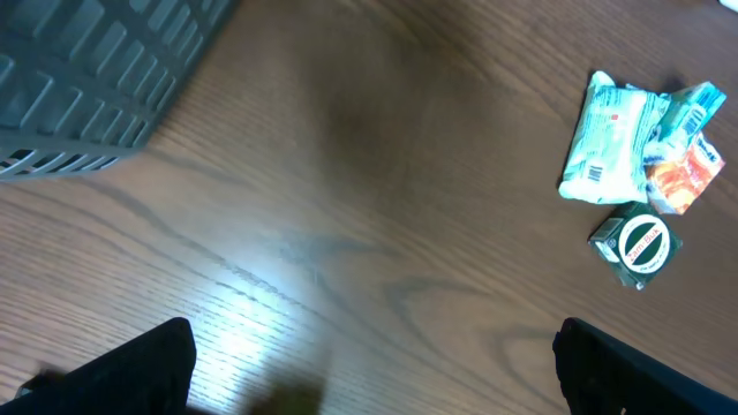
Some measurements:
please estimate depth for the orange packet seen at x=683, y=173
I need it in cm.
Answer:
About 35.1 centimeters.
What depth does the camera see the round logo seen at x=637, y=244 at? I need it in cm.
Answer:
About 35.3 centimeters.
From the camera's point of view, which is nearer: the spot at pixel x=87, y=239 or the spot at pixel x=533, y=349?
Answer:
The spot at pixel x=87, y=239.
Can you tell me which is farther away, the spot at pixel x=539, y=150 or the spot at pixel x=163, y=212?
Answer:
The spot at pixel x=539, y=150.
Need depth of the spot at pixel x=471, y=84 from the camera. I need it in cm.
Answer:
About 35.0 centimeters.
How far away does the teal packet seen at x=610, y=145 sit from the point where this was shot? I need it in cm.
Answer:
About 34.2 centimeters.
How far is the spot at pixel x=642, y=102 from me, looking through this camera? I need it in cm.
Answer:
About 33.7 centimeters.
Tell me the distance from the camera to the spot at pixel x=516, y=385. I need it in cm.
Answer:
About 36.3 centimeters.
